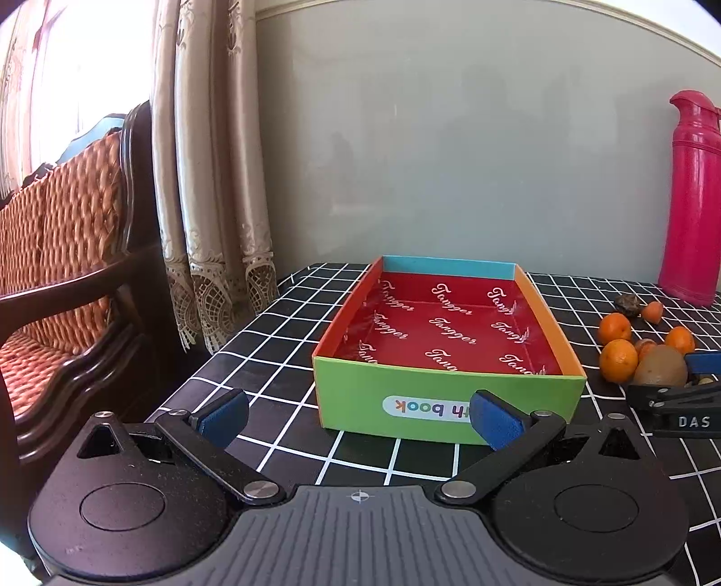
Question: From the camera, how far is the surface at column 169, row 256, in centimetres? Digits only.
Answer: 52.3

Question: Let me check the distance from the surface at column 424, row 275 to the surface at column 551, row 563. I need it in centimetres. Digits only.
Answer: 38.3

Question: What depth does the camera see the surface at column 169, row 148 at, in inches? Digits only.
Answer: 18.1

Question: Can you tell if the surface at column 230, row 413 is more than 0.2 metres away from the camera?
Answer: No.

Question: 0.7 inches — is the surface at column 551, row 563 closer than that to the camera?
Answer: No.

